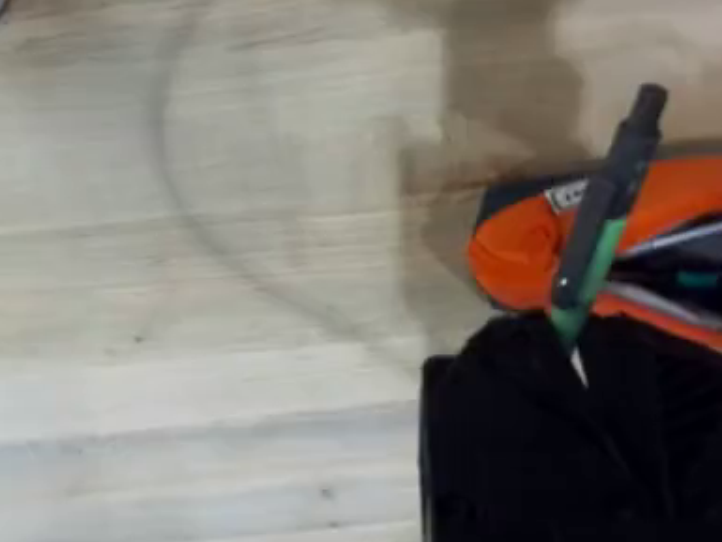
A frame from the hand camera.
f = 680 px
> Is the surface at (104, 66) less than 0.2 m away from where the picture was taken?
No
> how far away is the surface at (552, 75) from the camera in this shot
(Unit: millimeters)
I'd estimate 386 mm.
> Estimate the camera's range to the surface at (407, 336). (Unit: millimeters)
About 435 mm from the camera.
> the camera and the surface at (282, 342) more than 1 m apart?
No
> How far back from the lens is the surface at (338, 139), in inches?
It's roughly 15.9 in from the lens.
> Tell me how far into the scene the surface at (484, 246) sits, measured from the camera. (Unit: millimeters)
Maybe 368 mm.
